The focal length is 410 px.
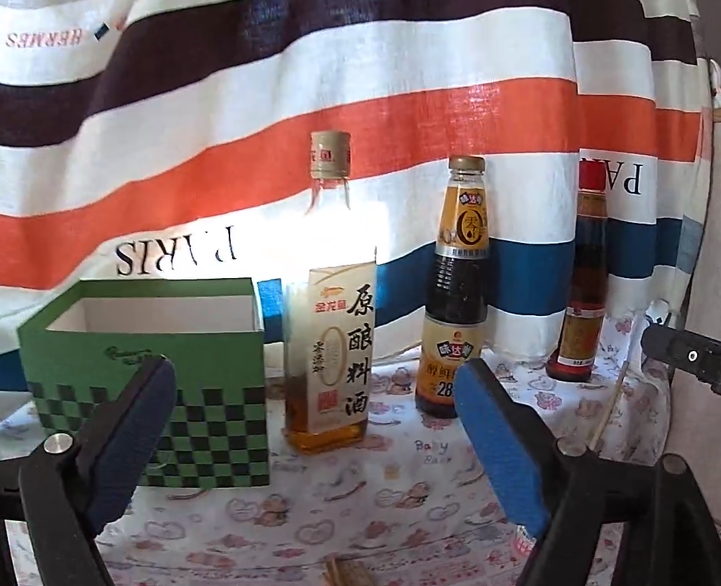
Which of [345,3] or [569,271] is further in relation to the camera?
[569,271]

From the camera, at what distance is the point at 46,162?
0.255 m

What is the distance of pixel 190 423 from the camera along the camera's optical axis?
24.6 cm

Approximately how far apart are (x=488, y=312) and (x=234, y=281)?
0.769 ft

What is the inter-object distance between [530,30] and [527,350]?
280 millimetres

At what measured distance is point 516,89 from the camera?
292 millimetres

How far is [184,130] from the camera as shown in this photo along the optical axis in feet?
0.911

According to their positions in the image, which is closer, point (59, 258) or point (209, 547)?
point (59, 258)

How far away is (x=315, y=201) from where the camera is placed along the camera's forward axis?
0.291 metres

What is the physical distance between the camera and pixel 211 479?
0.265 m

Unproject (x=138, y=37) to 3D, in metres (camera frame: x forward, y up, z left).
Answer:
(0.209, 0.175, 0.150)

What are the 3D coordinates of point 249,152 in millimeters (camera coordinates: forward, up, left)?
(315, 116, 92)

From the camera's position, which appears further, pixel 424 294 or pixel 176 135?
pixel 424 294

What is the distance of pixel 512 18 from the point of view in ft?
0.881

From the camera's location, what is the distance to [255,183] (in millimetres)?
316

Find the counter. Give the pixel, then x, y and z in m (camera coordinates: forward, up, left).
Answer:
[380, 523], at (0.347, -0.222, -0.025)

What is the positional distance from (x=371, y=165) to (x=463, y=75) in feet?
0.406

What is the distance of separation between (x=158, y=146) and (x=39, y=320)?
16.0 cm

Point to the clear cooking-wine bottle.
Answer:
[330, 338]
